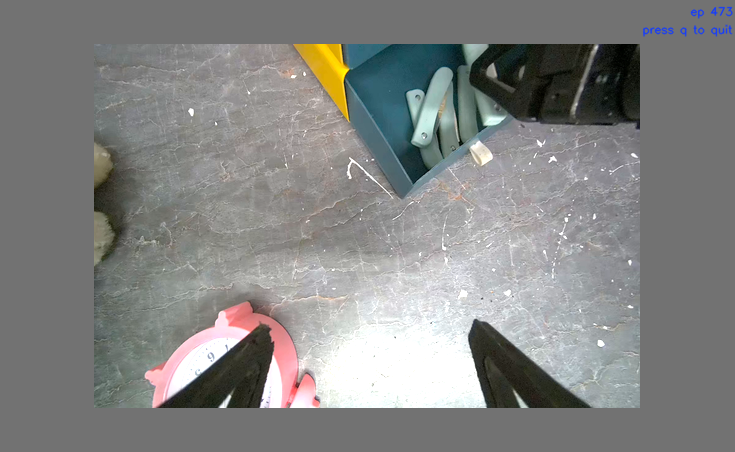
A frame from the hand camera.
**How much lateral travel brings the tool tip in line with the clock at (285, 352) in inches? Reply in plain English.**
It comes to 3.3 inches to the left.

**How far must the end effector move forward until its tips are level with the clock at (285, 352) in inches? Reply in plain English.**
I'd say 2.4 inches.

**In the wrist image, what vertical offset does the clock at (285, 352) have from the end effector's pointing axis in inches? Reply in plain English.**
Go 4.2 inches down.

